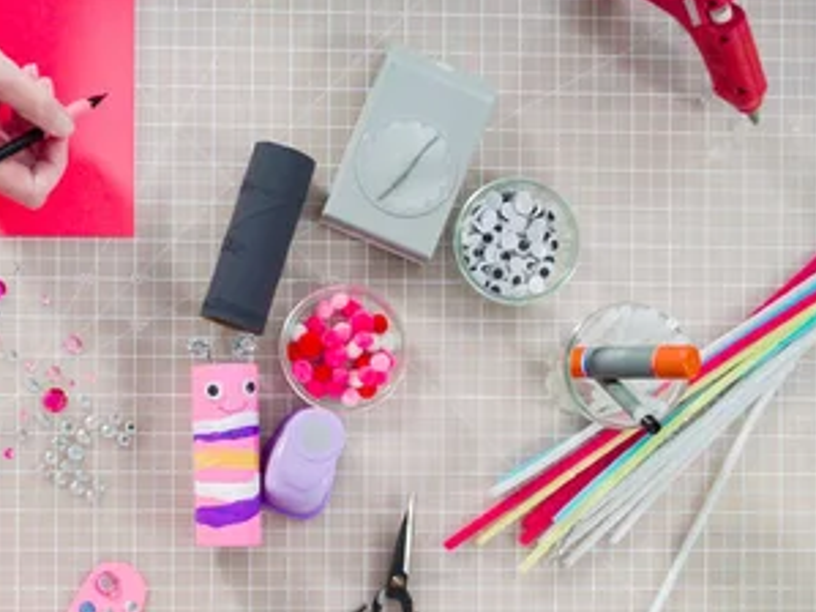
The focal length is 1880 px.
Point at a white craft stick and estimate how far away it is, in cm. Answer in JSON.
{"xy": [672, 577], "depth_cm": 114.7}
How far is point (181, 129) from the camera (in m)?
1.139
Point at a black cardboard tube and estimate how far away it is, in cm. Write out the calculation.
Position in the image: (257, 236)
Edge pixels: (230, 326), (287, 148)
Apparent size = sqrt((287 - 230)^2 + (326 - 148)^2) = 187 px
True size: about 11.0 cm
Depth = focal length * true size / apparent size = 1880 * 11.0 / 187 = 110.6 cm
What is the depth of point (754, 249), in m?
1.158
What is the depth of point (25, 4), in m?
1.130
